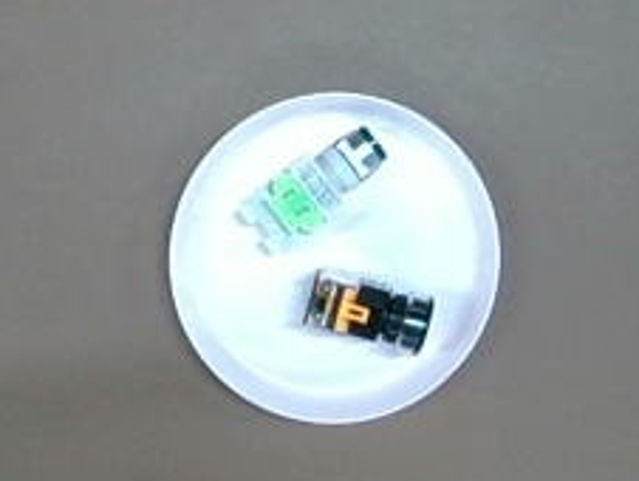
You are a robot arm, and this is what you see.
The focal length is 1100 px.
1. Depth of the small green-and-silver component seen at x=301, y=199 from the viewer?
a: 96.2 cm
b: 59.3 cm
b
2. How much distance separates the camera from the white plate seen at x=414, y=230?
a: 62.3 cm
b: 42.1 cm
a
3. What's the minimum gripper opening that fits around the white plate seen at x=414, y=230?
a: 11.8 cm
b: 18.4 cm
b
